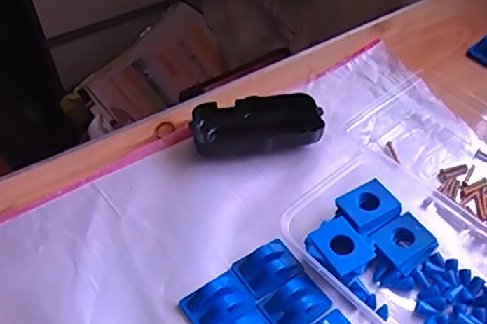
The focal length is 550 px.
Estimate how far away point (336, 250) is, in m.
0.39
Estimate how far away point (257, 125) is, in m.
0.46
